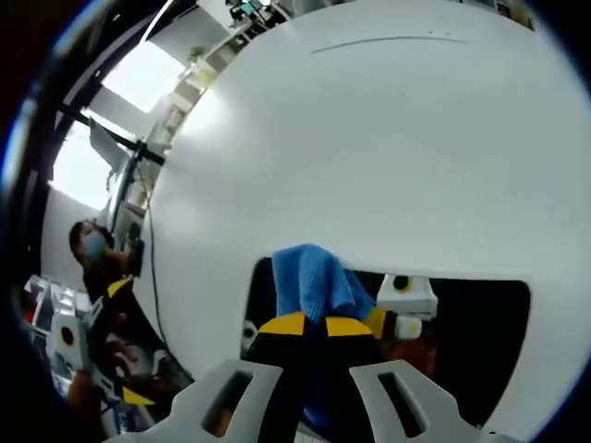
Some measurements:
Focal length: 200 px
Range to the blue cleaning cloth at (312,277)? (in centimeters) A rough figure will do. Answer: approximately 11 cm
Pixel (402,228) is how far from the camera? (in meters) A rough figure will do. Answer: approximately 0.13 m
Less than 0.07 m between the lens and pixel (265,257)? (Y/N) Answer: N
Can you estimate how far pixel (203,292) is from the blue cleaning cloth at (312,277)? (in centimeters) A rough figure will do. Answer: approximately 17 cm
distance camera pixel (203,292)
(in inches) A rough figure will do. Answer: approximately 8 in
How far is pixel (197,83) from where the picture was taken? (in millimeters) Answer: approximately 2820 mm
